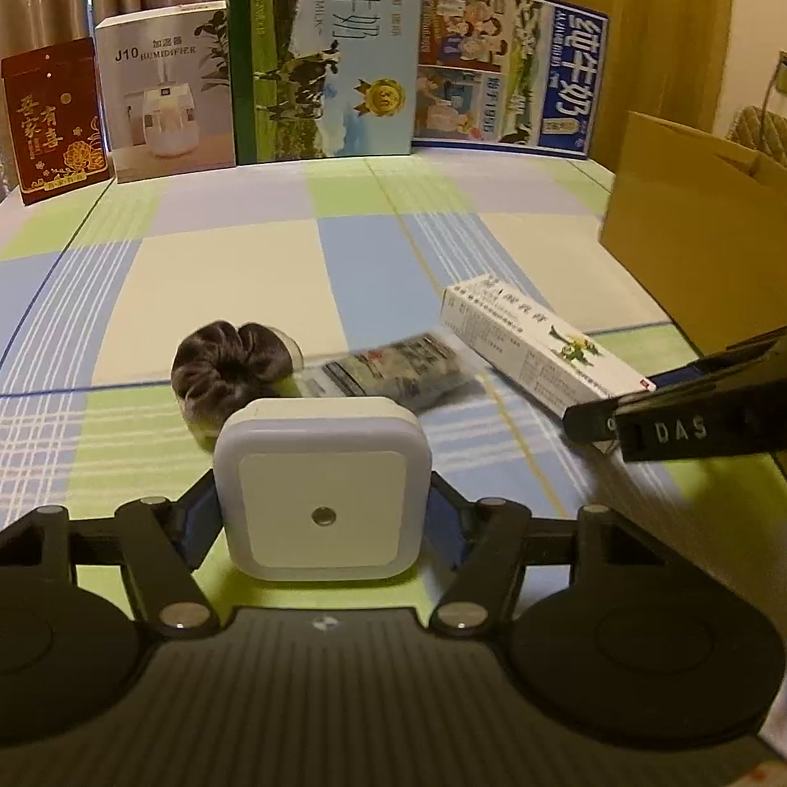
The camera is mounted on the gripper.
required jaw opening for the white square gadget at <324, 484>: 2.3 inches
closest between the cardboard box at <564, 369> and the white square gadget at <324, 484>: the white square gadget
